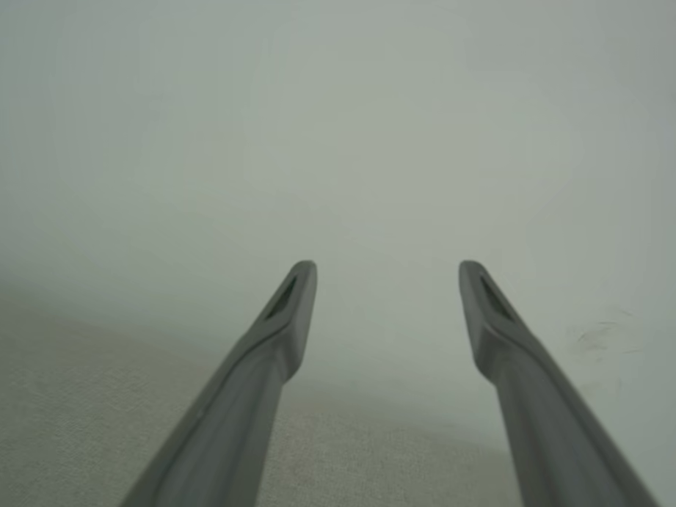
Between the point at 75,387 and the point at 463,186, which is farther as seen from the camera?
the point at 463,186

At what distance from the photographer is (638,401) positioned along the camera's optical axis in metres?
0.50

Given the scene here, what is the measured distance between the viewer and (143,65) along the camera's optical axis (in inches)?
21.69

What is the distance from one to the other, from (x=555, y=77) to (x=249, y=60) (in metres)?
0.41

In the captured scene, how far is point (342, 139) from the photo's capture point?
50.6 centimetres

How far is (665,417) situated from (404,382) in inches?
16.48

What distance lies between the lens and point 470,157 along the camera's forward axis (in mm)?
469

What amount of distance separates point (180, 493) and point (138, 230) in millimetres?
653

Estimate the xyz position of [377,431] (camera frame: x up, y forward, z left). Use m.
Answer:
(-0.191, 0.382, -0.043)

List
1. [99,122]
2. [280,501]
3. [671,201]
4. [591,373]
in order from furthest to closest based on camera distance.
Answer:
1. [99,122]
2. [591,373]
3. [671,201]
4. [280,501]

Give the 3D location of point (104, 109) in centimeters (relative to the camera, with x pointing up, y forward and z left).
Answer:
(22.2, 58.5, 35.8)

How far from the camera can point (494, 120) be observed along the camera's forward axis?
17.64 inches

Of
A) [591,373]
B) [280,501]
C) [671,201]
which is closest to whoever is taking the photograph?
[280,501]

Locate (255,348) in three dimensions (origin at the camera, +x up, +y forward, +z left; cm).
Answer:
(-2.0, 8.0, 1.7)

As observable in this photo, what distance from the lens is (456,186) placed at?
0.48 meters

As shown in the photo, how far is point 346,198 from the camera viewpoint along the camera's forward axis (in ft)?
1.73

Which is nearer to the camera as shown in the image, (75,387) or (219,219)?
(75,387)

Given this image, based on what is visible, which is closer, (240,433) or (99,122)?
(240,433)

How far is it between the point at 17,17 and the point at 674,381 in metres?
1.16

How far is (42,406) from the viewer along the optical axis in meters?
0.33

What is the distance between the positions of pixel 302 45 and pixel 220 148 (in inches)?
7.44

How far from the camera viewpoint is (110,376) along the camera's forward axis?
37.9cm

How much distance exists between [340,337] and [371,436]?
0.23 metres
